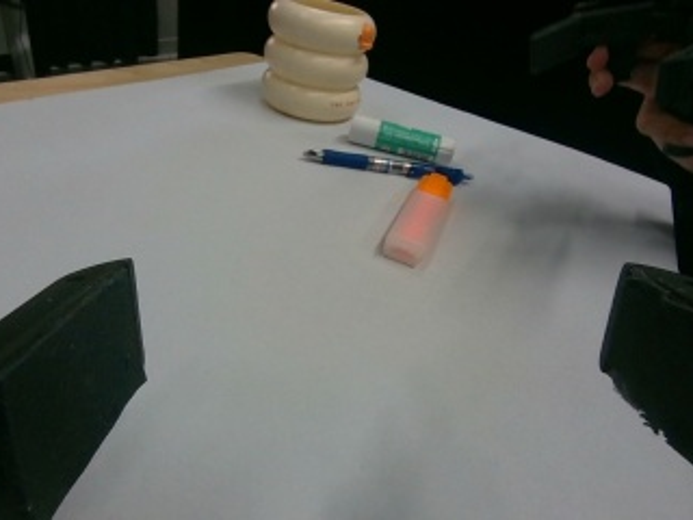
Guess how far the surface at (24, 20) is from the lens. Answer in mm. Just the number.
1477

Guess how far the surface at (460, 196) is from the lens. Answer in mm. Just the number.
396

Guess how far the surface at (263, 347) is from the lens. Answer in mm. Just the number.
212

